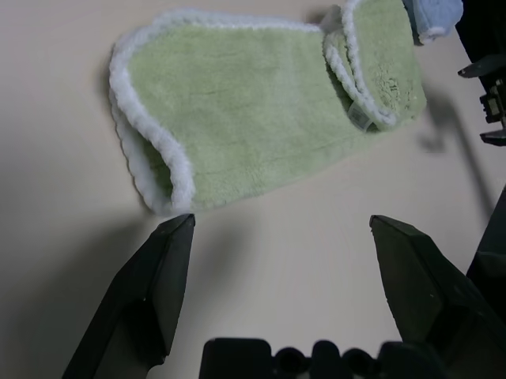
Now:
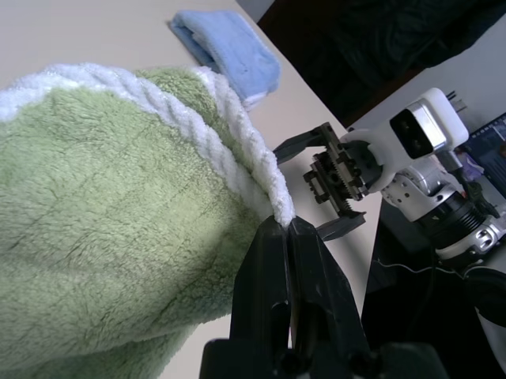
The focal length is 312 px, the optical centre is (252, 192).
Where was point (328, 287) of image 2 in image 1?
on the gripper
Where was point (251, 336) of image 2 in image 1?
on the gripper
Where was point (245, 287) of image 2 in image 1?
on the gripper
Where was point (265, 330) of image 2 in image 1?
on the gripper
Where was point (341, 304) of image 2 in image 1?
on the gripper
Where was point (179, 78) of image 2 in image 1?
out of view
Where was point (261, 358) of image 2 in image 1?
on the gripper
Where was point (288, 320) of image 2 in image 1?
on the gripper
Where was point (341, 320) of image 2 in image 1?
on the gripper
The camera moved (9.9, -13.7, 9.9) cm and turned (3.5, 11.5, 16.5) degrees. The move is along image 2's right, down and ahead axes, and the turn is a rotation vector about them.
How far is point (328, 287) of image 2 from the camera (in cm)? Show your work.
Same point in image 1: it moves with the camera, so can't triangulate
Depth by eye ~ 8.1 cm
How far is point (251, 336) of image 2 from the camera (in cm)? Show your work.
Same point in image 1: it moves with the camera, so can't triangulate
Depth by eye ~ 6.9 cm
